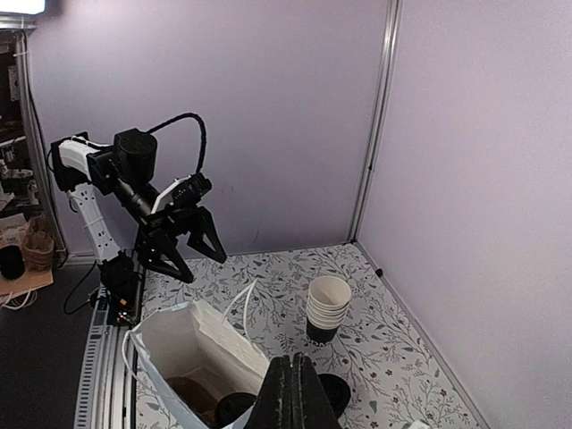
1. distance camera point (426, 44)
It's about 25.6in away.
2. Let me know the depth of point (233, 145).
Roughly 32.9in.
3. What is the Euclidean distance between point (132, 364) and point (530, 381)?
Close to 33.2in.
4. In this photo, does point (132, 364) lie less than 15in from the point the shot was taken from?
no
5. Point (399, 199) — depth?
It's about 33.3in away.
